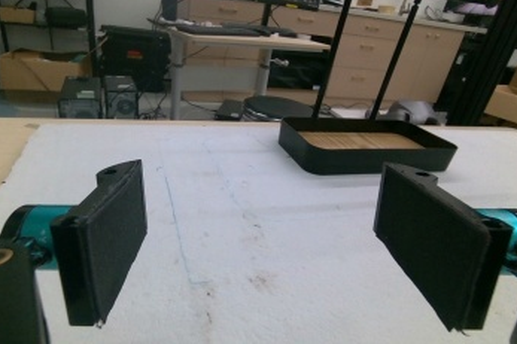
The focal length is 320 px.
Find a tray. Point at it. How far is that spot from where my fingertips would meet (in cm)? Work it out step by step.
Where the fingertips would meet: pixel (257, 186), depth: about 11.4 cm
Tray: pixel (335, 152), depth: about 32.9 cm
Ahead = object depth - fingertip depth = 32.9 - 11.4 = 21.5 cm
Right of the fingertips: about 9.9 cm
Down from the fingertips: about -2.0 cm
Straight-line distance = sqrt(ahead^2 + right^2 + down^2) = sqrt(21.5^2 + 9.9^2 + (-2.0)^2) = 23.8 cm
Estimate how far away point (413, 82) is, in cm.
300.7
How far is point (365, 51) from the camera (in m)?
2.752
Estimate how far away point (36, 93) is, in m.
2.148
